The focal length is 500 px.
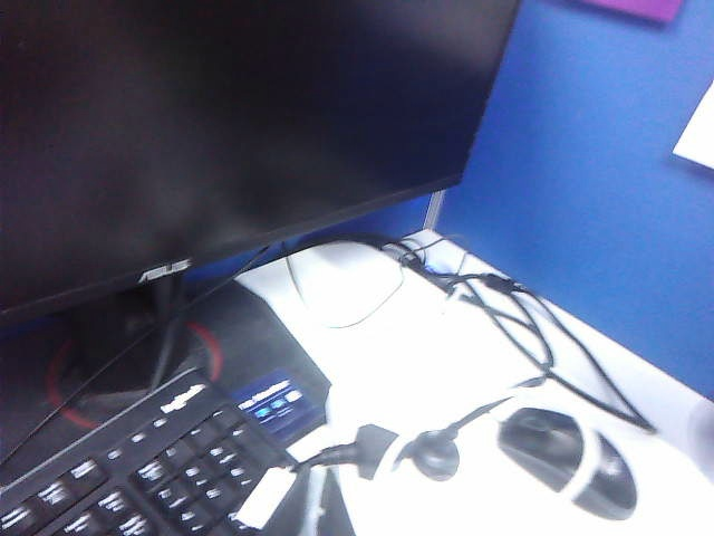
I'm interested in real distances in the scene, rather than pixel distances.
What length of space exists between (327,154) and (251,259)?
232mm

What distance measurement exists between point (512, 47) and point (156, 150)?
0.535m

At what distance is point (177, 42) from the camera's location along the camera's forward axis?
0.241m

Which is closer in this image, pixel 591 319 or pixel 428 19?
pixel 428 19

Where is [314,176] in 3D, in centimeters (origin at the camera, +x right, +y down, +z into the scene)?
(-3.7, -6.5, 35.7)

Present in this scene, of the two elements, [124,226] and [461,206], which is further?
[461,206]

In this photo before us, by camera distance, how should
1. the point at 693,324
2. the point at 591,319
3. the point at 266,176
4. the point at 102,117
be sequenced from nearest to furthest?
the point at 102,117
the point at 266,176
the point at 693,324
the point at 591,319

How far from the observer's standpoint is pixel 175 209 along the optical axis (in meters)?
0.292

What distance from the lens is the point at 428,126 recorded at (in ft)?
1.377

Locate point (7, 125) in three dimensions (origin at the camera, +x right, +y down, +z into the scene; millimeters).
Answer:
(-149, -59, 210)

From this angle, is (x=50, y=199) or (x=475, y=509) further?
(x=475, y=509)

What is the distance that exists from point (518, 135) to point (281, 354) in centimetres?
43.9

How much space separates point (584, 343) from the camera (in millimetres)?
646

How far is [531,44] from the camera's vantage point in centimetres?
63.1

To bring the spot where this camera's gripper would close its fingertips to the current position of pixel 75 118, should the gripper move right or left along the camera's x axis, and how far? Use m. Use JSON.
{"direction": "left", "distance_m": 0.121}

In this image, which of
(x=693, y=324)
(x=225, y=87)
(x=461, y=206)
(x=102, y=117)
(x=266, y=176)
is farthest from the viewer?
(x=461, y=206)

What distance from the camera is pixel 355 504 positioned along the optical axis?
323 mm

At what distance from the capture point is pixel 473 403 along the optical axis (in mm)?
454

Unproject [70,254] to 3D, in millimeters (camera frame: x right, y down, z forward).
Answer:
(-152, -8, 262)

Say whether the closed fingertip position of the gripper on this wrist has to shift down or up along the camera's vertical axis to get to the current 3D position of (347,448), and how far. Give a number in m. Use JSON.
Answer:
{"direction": "down", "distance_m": 0.081}

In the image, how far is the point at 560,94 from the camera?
62.2cm

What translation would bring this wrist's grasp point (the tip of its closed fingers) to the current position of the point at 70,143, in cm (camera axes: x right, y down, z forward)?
(-12.5, -9.5, 13.7)

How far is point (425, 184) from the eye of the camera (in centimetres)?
46.8

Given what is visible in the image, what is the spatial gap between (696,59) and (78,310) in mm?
600

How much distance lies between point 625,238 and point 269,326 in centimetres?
43.5

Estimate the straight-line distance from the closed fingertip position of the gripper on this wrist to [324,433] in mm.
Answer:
319

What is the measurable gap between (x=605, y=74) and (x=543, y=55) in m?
0.081
